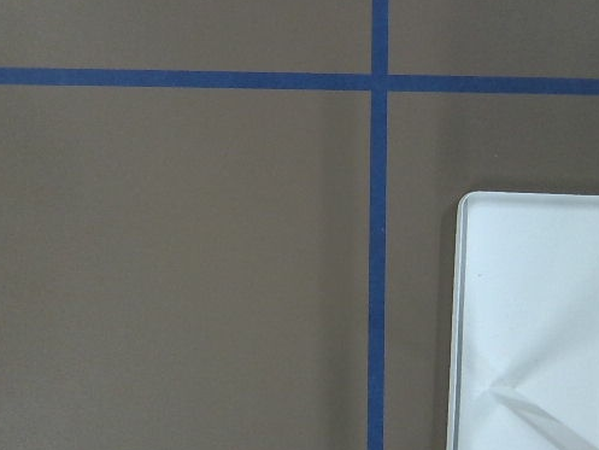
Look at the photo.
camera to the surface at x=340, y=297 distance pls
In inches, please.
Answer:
The range from the camera to the surface at x=340, y=297 is 13 inches.
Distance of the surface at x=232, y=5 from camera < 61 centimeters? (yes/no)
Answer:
yes
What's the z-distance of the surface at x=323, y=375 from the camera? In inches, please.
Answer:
The surface at x=323, y=375 appears at a camera distance of 13 inches.
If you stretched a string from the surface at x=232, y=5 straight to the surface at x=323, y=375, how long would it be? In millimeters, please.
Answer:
Straight-line distance, the surface at x=232, y=5 to the surface at x=323, y=375: 229 millimeters.
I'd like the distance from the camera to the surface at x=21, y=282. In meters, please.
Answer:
The surface at x=21, y=282 appears at a camera distance of 0.33 meters.
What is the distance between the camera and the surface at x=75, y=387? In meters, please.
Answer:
The surface at x=75, y=387 appears at a camera distance of 0.34 meters.
